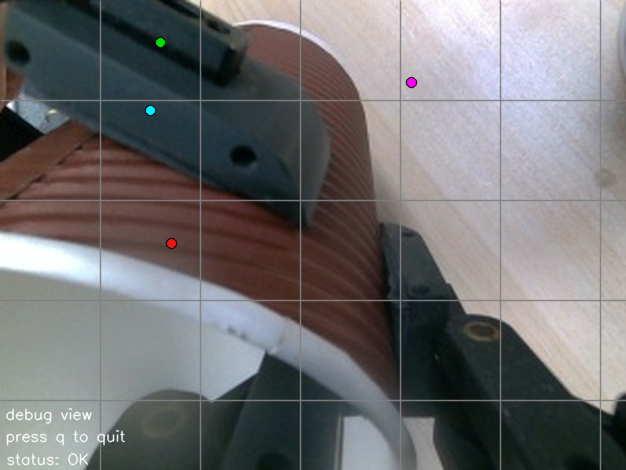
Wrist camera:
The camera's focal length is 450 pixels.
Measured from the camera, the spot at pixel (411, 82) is 17.8 cm away.
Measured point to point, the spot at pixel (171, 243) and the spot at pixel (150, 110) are 2.4 cm apart.
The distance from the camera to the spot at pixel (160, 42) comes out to 6.6 cm.
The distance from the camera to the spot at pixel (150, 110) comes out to 6.8 cm.
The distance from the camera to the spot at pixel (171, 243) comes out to 5.7 cm.
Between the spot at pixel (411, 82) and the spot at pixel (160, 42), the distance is 13.2 cm.
